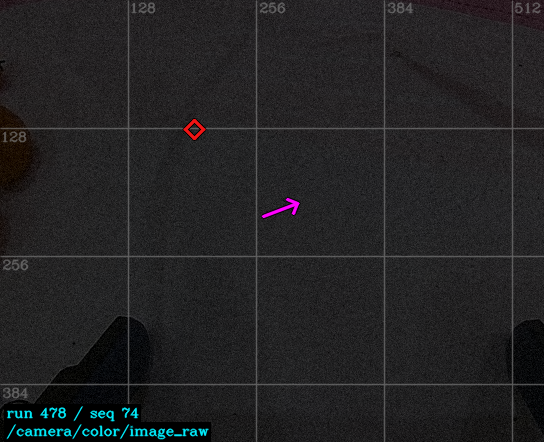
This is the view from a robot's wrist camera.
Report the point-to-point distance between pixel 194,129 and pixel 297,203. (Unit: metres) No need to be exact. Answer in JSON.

{"result_m": 0.05}

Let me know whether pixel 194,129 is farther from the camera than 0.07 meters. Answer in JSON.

{"result": true}

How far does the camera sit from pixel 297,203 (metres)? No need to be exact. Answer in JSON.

{"result_m": 0.14}

